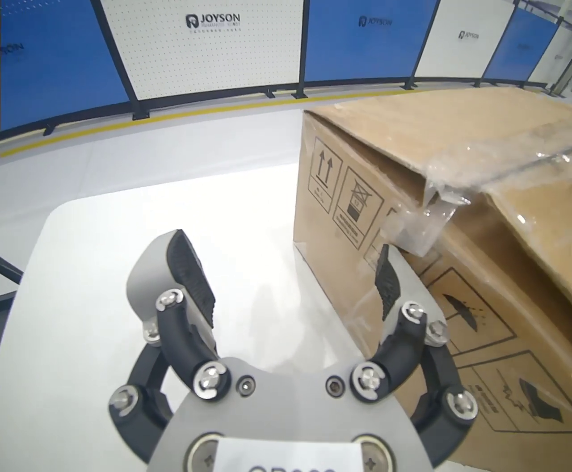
point 434,129 depth (metres): 0.13
distance point 136,47 to point 145,154 (metres): 0.81
true distance point 412,52 to point 434,129 (metres): 3.17
point 220,50 distance to camera (metres): 1.64
d_depth(point 325,298, point 446,193) (metres): 0.15
range offset point 412,52 behind point 136,47 (metres): 0.84
point 220,50 ↔ point 446,193 distance (metres): 2.23
point 145,154 camera distance (metres): 1.41
